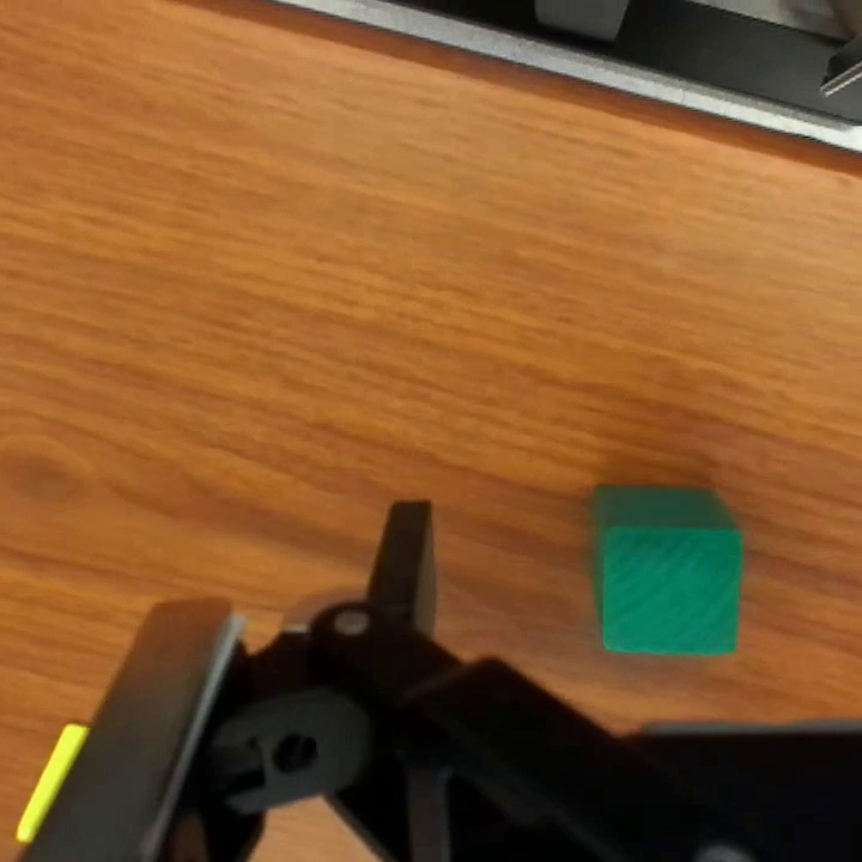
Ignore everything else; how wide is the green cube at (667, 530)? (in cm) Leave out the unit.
3.3

